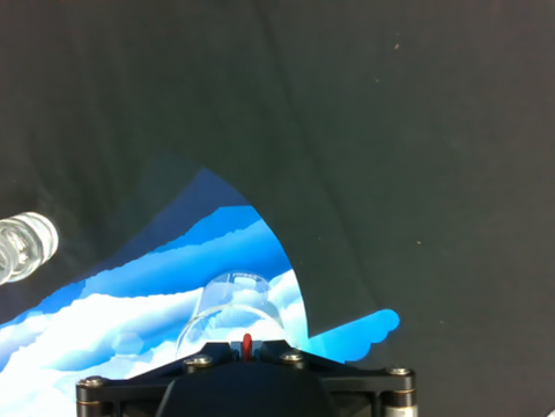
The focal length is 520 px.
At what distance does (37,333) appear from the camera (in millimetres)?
443

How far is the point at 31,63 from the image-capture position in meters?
0.402

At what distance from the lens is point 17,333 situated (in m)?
0.442

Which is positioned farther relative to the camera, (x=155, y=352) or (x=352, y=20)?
(x=155, y=352)

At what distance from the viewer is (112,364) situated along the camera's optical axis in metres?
0.449

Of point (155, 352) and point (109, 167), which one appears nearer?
point (109, 167)

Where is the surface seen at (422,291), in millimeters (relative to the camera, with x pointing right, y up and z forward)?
(122, -70, 448)

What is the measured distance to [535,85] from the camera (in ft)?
1.379

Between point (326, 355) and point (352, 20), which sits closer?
point (352, 20)

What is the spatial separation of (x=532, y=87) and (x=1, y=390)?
20.16 inches

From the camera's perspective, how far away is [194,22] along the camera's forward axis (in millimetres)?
403

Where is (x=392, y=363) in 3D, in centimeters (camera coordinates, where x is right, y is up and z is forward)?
(10.0, -13.4, 45.9)

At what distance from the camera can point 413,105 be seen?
42.0 cm

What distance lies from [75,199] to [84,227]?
0.024 metres

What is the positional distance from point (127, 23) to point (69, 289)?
22.2 cm

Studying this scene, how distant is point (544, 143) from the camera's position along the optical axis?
42.8 cm

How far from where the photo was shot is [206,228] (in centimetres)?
43.2

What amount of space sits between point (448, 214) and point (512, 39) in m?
0.142

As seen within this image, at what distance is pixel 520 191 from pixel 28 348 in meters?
0.435

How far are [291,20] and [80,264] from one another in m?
0.263

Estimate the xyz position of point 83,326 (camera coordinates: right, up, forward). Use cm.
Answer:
(-16.7, -10.1, 44.3)
